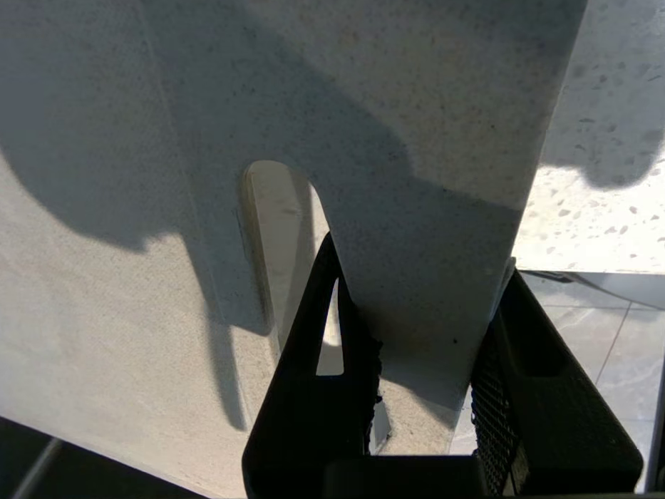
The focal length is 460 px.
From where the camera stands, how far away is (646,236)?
0.14m

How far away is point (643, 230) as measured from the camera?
0.14 metres

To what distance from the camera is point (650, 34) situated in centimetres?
10.8

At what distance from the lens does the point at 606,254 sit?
152 mm

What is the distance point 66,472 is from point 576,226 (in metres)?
0.78

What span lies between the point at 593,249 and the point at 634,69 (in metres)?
0.06

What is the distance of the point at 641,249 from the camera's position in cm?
14.8

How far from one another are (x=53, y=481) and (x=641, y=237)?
0.80 m

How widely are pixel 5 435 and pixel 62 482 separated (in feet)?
0.36

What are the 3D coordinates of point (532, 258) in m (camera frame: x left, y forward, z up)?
(-0.071, 0.158, -0.003)

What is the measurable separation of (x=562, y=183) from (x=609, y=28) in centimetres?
4.5

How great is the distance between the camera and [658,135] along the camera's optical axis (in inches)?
4.84

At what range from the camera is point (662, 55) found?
110mm

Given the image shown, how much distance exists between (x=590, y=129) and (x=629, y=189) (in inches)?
1.02

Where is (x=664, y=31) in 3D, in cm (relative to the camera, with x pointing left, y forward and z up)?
(-8.2, 10.7, 5.4)

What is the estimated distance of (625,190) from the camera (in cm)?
13.6

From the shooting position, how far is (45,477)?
67.1 centimetres

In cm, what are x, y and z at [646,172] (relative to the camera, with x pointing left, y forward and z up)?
(-9.4, 13.1, 2.3)
